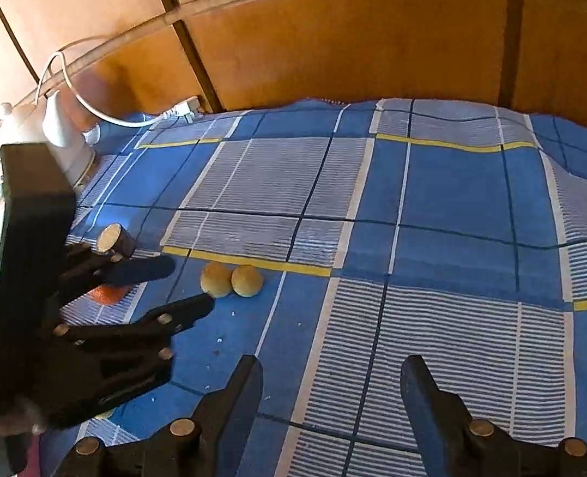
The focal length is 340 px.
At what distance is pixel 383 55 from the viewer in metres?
0.33

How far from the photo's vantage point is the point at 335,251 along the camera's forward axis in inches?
9.78

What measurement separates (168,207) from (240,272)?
0.15 meters

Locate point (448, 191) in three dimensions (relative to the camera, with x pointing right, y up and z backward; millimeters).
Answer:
(127, 41, -255)

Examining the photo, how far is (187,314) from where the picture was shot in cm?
19.9

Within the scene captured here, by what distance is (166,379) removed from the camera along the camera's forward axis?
0.496 ft

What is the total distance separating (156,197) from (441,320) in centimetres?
31.1

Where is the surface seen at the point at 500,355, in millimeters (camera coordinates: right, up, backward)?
(128, -71, -171)

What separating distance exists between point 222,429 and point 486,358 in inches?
6.74

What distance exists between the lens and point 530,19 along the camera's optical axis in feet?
0.73

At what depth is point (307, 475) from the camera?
0.521 feet

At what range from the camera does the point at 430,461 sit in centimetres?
6.8

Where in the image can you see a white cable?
(102,115)

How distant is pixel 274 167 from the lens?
0.33 m

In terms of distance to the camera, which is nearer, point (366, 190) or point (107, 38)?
point (366, 190)

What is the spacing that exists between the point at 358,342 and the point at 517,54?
13.31 inches

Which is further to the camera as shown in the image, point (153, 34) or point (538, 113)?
point (153, 34)

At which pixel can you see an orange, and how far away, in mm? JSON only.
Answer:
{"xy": [108, 294], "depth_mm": 261}
